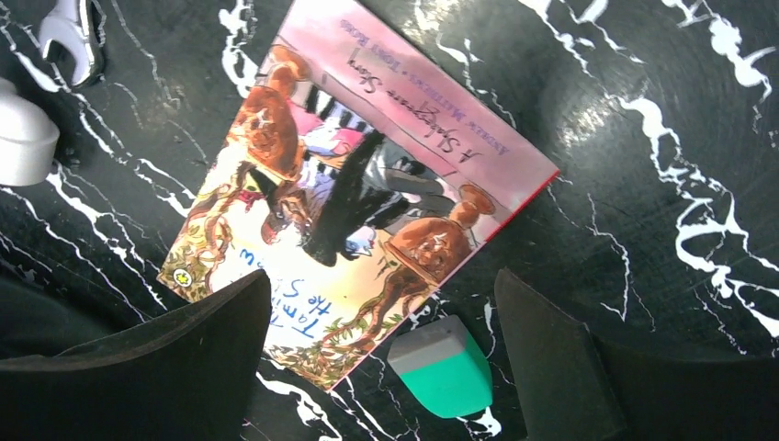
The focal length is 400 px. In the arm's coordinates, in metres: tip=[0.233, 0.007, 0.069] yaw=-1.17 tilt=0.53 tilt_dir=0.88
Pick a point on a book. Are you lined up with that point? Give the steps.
Book: pixel (367, 184)
Spot straight below the gripper: (400, 220)
Error right in the image: about -0.016 m
Error up in the image: about 0.018 m
Image right, in the arm's axes = (cos(yaw), sin(yaw)) = (cos(-1.17), sin(-1.17)) = (0.390, -0.921)
Image up, in the arm's axes = (-sin(yaw), cos(yaw)) = (0.921, 0.390)
Move = error right * image right + error up * image up = -0.016 * (0.390, -0.921) + 0.018 * (0.921, 0.390) = (0.010, 0.022) m
Goal = tip + move = (0.233, 0.007) + (0.010, 0.022) = (0.243, 0.029) m
Distance to move = sqrt(0.010^2 + 0.022^2) = 0.024 m
Lined up (within 0.02 m)? 0.024 >= 0.02, so no
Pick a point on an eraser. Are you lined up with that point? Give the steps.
Eraser: pixel (441, 367)
Spot straight below the gripper: (400, 220)
Error right in the image: about 0.025 m
Error up in the image: about -0.076 m
Image right, in the arm's axes = (cos(yaw), sin(yaw)) = (cos(-1.17), sin(-1.17)) = (0.390, -0.921)
Image up, in the arm's axes = (-sin(yaw), cos(yaw)) = (0.921, 0.390)
Move = error right * image right + error up * image up = 0.025 * (0.390, -0.921) + (-0.076) * (0.921, 0.390) = (-0.060, -0.053) m
Goal = tip + move = (0.233, 0.007) + (-0.060, -0.053) = (0.173, -0.046) m
Distance to move = sqrt((-0.060)^2 + (-0.053)^2) = 0.080 m
Lined up (within 0.02 m)? 0.080 >= 0.02, so no
